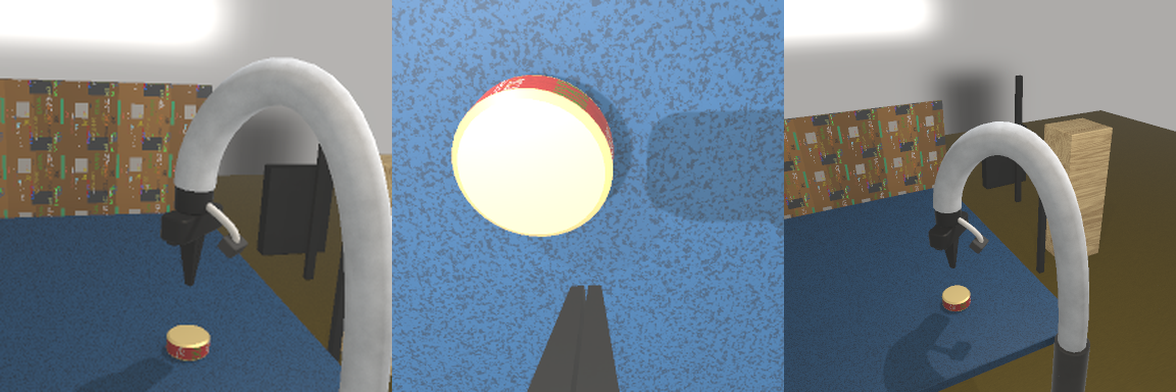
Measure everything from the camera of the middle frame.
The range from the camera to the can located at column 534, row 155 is 9.4 inches.
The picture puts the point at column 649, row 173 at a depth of 10.9 inches.
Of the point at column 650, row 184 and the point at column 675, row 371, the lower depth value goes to the point at column 650, row 184.
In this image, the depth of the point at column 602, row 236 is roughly 11.8 inches.
